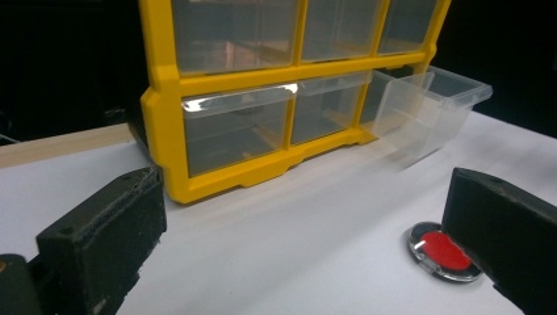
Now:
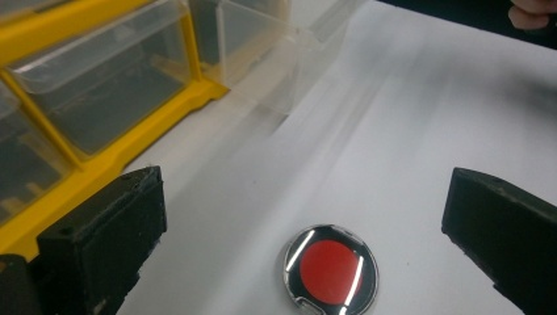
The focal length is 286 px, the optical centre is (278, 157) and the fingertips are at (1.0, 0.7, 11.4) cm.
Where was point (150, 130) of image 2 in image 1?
[322, 144]
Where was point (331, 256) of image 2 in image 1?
[446, 243]
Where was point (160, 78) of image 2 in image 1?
[329, 122]
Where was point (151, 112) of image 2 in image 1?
[324, 136]
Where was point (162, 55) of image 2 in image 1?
[333, 110]
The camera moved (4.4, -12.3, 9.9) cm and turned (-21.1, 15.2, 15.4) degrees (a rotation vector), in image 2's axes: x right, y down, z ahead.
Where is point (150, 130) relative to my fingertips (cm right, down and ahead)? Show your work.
In image 1: (322, 144)
Lens distortion: small
With the camera's turn undone = (322, 144) rotated by (21.1, -15.2, -15.4) degrees = (225, 30)
Disparity in y = 30 - 130 = -100 px
Pixels from centre = 30 - 157 = -127 px
Depth = (focal length * move down - pixels from centre * move ahead) / disparity = (286 * (-12.3) - (-127) * 9.9) / (-100) = (-3517.8 - (-1257.3)) / (-100) = -2260.5 / (-100) = 22.6 cm
Right of the camera = (x - centre x) * depth / focal length = (150 - 278) * 22.6 / 286 = -10.1 cm
Down from the camera = (y - centre y) * depth / focal length = (130 - 157) * 22.6 / 286 = -2.1 cm
From the fingertips = (right, down, depth) - fingertips = (-10.1, -2.1, 22.6) - (1.0, 0.7, 11.4) = (-11.1, -2.8, 11.2) cm
Between the fingers? no
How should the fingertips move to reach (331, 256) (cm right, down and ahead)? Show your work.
In image 1: (446, 243)
Lens distortion: small
With the camera's turn undone = (446, 243) rotated by (21.1, -15.2, -15.4) degrees = (355, 100)
Disparity in y = 100 - 256 = -156 px
Pixels from centre = 100 - 157 = -57 px
Depth = (focal length * move down - pixels from centre * move ahead) / disparity = (286 * (-12.3) - (-57) * 9.9) / (-156) = (-3517.8 - (-564.3)) / (-156) = -2953.5 / (-156) = 18.9 cm
Right of the camera = (x - centre x) * depth / focal length = (331 - 278) * 18.9 / 286 = 3.5 cm
Down from the camera = (y - centre y) * depth / focal length = (256 - 157) * 18.9 / 286 = 6.5 cm
From the fingertips = (right, down, depth) - fingertips = (3.5, 6.5, 18.9) - (1.0, 0.7, 11.4) = (2.5, 5.8, 7.5) cm
Between the fingers? no
